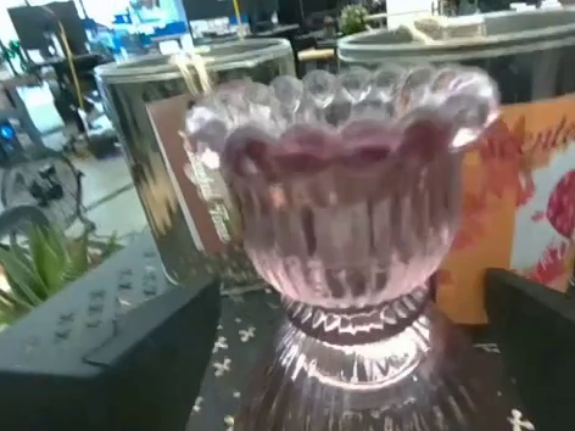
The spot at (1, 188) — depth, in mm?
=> 2350 mm
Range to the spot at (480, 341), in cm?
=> 10.8 cm
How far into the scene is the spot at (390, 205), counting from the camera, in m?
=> 0.068 m
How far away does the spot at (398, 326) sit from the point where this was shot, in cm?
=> 8.9 cm
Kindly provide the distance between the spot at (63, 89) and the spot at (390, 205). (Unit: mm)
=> 4811 mm
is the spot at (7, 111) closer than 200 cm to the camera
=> No
